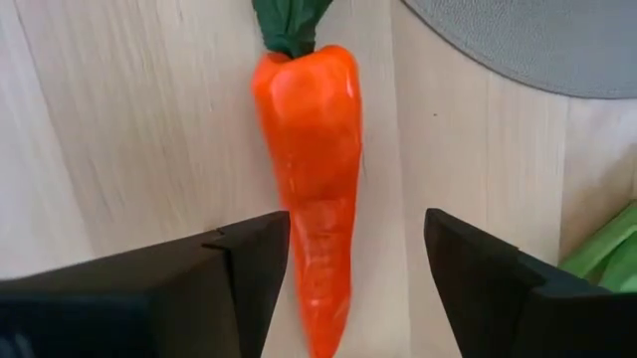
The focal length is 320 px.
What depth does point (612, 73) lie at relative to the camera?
0.167 meters

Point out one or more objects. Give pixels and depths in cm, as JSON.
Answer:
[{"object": "orange carrot", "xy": [311, 170], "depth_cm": 11.7}]

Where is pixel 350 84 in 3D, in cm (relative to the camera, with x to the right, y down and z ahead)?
(1.1, -3.2, 11.0)

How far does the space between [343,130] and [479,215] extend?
10.0 centimetres

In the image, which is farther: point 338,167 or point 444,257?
point 338,167

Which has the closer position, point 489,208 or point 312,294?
point 312,294

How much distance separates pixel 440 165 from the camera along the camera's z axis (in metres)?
0.158

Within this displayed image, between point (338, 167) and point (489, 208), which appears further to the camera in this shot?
point (489, 208)

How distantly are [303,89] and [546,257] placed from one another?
174mm

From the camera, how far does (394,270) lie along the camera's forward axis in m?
0.163

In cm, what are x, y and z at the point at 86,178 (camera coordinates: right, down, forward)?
(-8.9, 0.0, 12.3)

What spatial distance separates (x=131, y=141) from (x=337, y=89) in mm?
82

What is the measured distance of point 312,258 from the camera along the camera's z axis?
0.423 ft

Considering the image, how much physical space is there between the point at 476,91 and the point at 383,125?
0.163ft

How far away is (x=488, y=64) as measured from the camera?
15.1 cm

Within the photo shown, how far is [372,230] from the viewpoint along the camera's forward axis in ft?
0.511

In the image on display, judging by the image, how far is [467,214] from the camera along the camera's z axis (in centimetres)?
16.7

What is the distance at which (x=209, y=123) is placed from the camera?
0.425 feet
